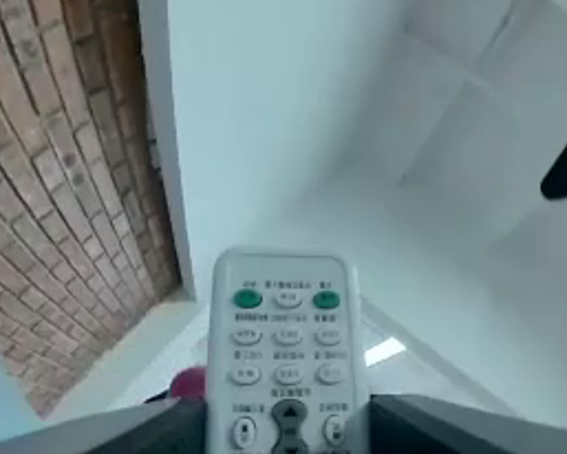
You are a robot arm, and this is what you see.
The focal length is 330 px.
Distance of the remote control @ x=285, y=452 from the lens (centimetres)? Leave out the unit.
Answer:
7.7
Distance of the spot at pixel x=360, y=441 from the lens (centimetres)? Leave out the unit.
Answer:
8.0
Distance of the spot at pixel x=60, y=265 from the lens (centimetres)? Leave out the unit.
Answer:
86.8
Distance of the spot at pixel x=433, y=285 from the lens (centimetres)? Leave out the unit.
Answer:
212.0
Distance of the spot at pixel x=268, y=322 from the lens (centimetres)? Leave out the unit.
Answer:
9.2
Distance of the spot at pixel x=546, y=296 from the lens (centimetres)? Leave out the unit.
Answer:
220.5
